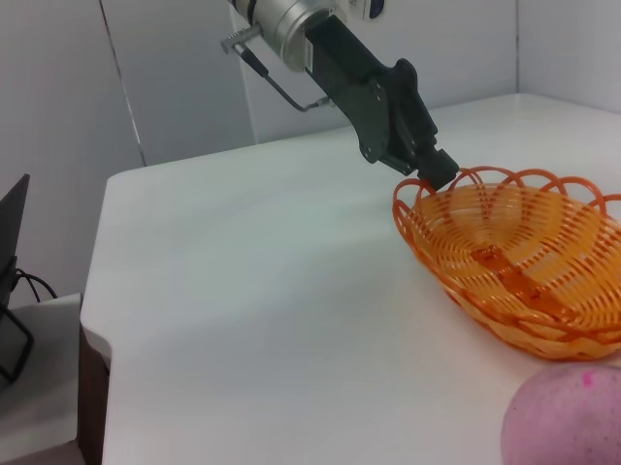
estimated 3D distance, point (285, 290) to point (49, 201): 87 centimeters.
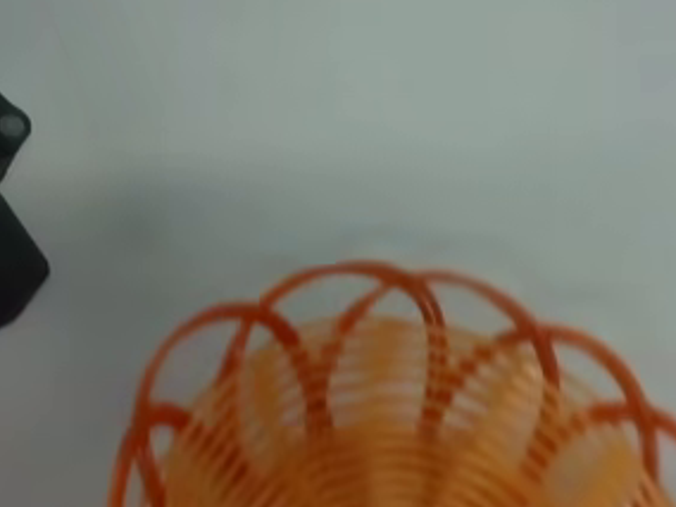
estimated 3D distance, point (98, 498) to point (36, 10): 14 centimeters.
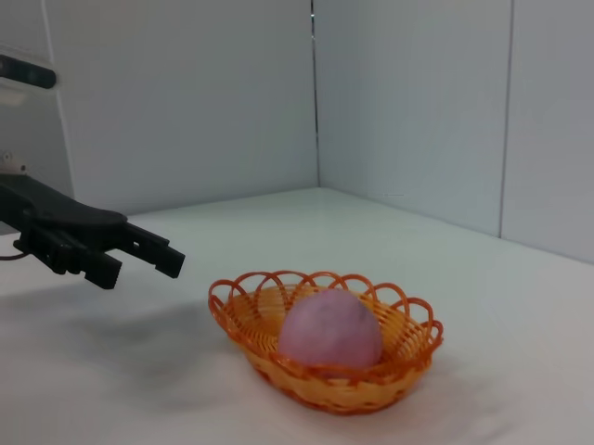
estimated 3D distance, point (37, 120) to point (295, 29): 43 centimeters.
